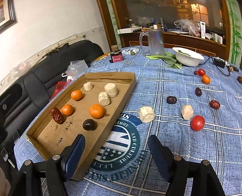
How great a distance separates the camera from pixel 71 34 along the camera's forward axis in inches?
46.40

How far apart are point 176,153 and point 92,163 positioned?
15.0 cm

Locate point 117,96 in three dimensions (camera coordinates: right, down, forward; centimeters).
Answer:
(-0.9, -0.5, 29.9)

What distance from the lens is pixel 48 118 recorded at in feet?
0.865

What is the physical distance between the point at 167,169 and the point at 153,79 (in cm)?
30.4

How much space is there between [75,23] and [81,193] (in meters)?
1.713

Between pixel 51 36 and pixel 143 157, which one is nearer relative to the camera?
pixel 143 157

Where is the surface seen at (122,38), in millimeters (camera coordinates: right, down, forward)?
(24, -778, 1251)

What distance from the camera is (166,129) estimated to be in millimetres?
190

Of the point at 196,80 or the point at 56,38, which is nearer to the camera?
the point at 196,80

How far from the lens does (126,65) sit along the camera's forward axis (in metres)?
0.456

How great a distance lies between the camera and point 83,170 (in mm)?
137

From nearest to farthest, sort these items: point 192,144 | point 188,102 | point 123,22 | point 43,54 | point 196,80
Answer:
point 192,144 < point 188,102 < point 196,80 < point 43,54 < point 123,22

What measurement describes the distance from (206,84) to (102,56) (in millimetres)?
1260

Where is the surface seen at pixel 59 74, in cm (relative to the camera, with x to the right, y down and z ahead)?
(-65.7, -27.1, 101.2)

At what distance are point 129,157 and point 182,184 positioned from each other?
0.438 feet

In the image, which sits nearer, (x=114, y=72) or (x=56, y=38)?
(x=114, y=72)

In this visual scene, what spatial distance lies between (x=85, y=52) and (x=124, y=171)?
4.403 ft

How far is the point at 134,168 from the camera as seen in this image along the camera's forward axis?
143 mm

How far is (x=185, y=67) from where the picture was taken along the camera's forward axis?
379 mm

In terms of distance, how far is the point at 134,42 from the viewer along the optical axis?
1162mm

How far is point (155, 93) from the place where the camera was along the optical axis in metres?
0.281

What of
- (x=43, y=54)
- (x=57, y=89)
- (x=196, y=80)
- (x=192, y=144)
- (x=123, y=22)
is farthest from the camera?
(x=123, y=22)
